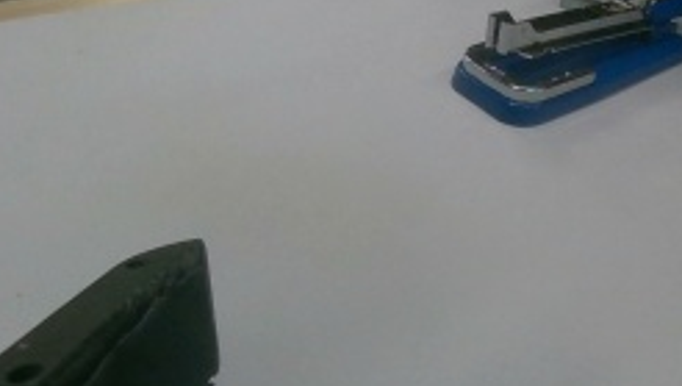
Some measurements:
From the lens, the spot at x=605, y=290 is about 19.1 cm away.
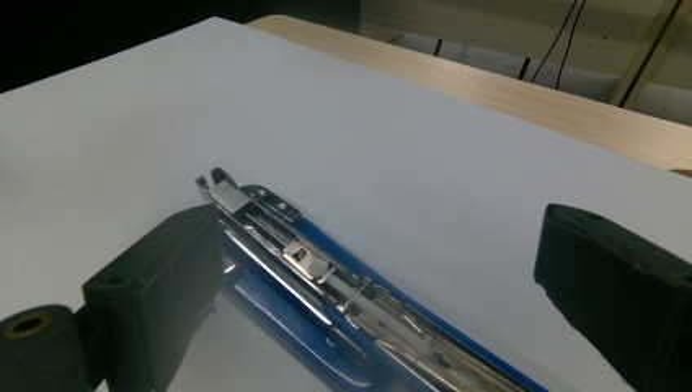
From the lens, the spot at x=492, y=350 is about 15.2 cm away.
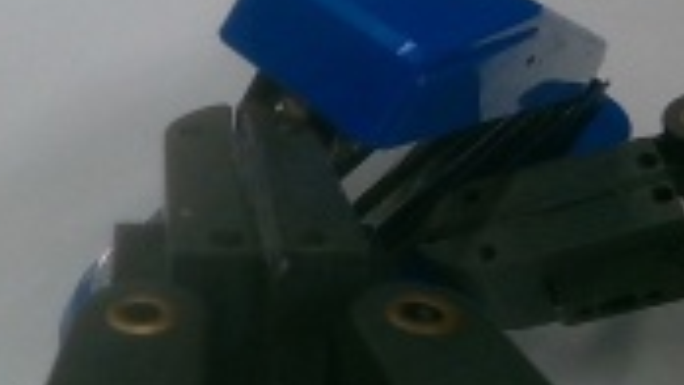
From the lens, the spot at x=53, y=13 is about 20.1 cm away.
